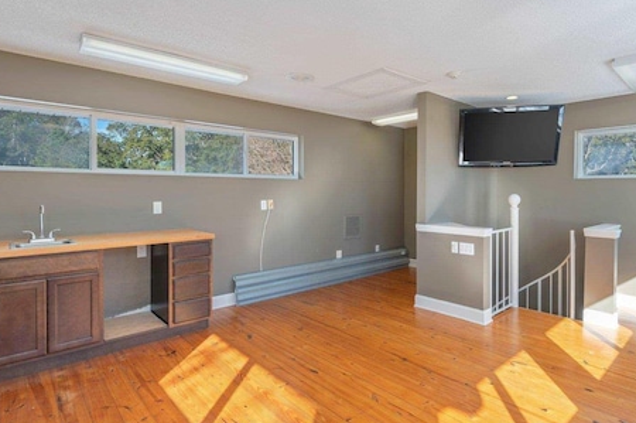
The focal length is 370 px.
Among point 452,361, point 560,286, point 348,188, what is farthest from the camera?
point 348,188

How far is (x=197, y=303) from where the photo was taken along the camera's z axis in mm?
3839

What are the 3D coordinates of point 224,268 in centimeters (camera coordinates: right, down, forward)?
(-110, 68, 468)

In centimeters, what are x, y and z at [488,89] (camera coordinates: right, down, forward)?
(197, -140, 394)

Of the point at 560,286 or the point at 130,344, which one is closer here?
the point at 130,344

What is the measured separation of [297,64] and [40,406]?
3.15 metres

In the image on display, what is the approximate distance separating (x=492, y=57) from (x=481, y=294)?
232 centimetres

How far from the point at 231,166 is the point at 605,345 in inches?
173

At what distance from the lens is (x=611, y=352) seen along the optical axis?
287 centimetres

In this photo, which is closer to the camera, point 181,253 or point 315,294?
point 181,253

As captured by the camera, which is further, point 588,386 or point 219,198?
point 219,198

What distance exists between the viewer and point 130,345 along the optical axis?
3.56 metres

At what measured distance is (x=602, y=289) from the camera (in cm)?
346

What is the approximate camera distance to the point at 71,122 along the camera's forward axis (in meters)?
3.78

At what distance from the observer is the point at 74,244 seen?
10.5 feet

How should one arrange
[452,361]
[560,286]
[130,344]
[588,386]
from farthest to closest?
[560,286], [130,344], [452,361], [588,386]

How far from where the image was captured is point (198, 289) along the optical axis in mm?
3837

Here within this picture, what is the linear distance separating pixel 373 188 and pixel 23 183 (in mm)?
4419

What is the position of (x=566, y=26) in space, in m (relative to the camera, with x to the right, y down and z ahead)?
(1.74, -1.30, 2.33)

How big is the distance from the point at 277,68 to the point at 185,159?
159 cm

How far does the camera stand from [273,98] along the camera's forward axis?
4736 mm

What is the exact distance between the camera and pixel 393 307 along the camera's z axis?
4.32 m

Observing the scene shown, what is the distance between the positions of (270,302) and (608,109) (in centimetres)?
487
